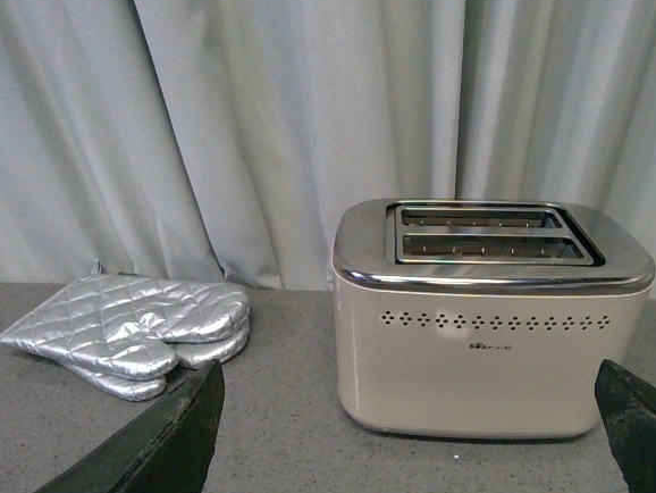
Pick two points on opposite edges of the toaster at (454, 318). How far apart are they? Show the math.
Actual size: about 22.8 cm
Edges: (334, 315), (635, 323)
Apparent size = sqrt((635 - 334)^2 + (323 - 315)^2) = 301 px
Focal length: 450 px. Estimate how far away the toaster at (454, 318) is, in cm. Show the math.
Distance = focal length * actual size / apparent size = 450 * 22.8 / 301 = 34.1 cm
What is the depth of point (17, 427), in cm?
43.3
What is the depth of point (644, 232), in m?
0.58
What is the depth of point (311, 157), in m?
0.53
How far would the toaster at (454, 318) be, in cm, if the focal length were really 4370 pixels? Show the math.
Distance = focal length * actual size / apparent size = 4370 * 22.8 / 301 = 331.0 cm
